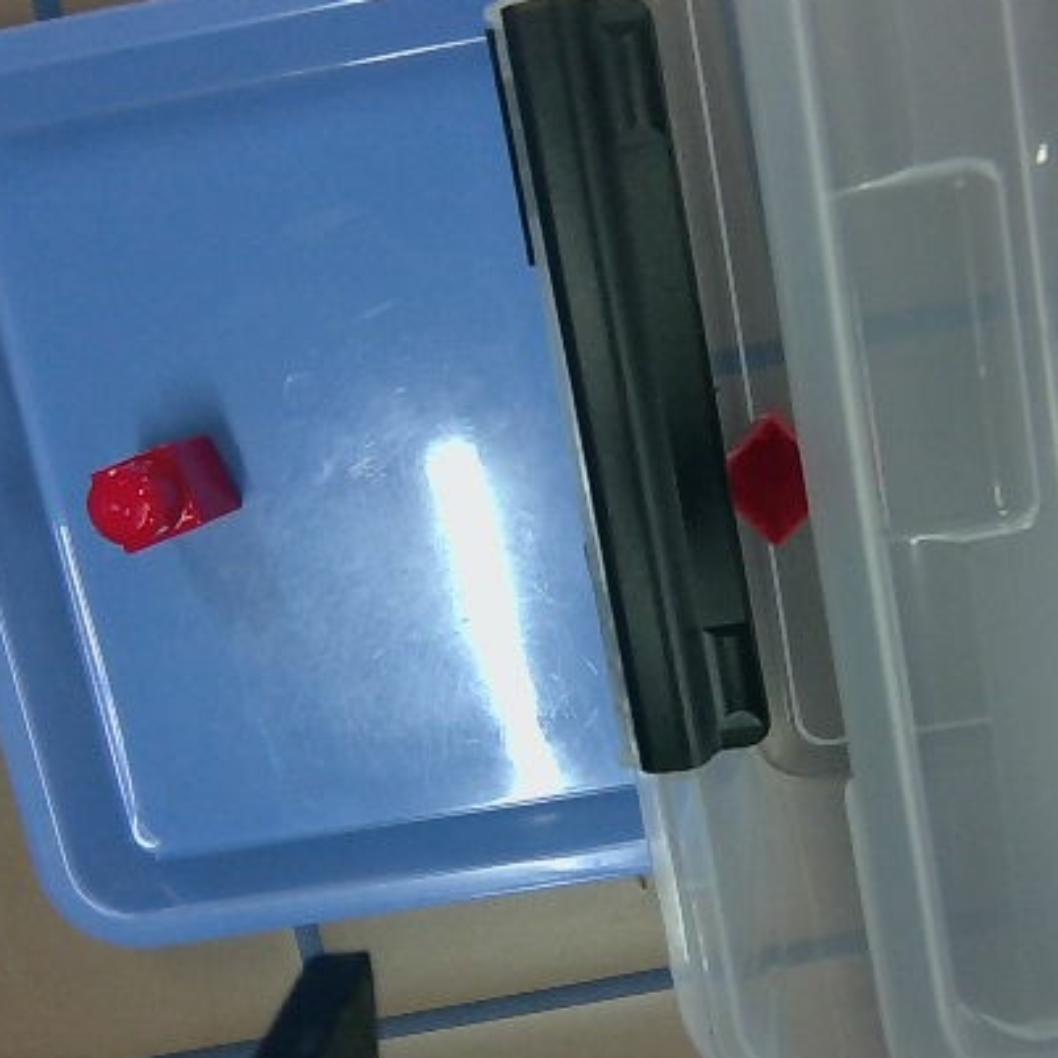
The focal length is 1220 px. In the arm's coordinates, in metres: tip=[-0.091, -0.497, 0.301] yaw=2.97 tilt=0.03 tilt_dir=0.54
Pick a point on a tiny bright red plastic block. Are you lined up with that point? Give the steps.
Tiny bright red plastic block: at (764, 464)
Going straight down, the gripper lands at: (716, 706)
Offset right in the image ≈ 0.019 m
Offset up in the image ≈ 0.048 m
Image right, in the arm's axes = (cos(yaw), sin(yaw)) = (cos(2.97), sin(2.97)) = (-0.985, 0.171)
Image up, in the arm's axes = (-sin(yaw), cos(yaw)) = (-0.171, -0.985)
Move = offset right * image right + offset up * image up = 0.019 * (-0.985, 0.171) + 0.048 * (-0.171, -0.985) = (-0.027, -0.044) m
Target = tip + move = (-0.091, -0.497) + (-0.027, -0.044) = (-0.118, -0.541) m
Distance to move = sqrt((-0.027)^2 + (-0.044)^2) = 0.052 m
Lined up (within 0.02 m)? 0.052 >= 0.02, so no
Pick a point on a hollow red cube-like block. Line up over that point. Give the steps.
Hollow red cube-like block: at (175, 488)
Going straight down, the gripper lands at: (716, 706)
Offset right in the image ≈ -0.183 m
Offset up in the image ≈ 0.042 m
Image right, in the arm's axes = (cos(yaw), sin(yaw)) = (cos(2.97), sin(2.97)) = (-0.985, 0.171)
Image up, in the arm's axes = (-sin(yaw), cos(yaw)) = (-0.171, -0.985)
Move = offset right * image right + offset up * image up = -0.183 * (-0.985, 0.171) + 0.042 * (-0.171, -0.985) = (0.173, -0.073) m
Target = tip + move = (-0.091, -0.497) + (0.173, -0.073) = (0.082, -0.570) m
Distance to move = sqrt(0.173^2 + (-0.073)^2) = 0.188 m
Lined up already (within 0.02 m)? 0.188 >= 0.02, so no
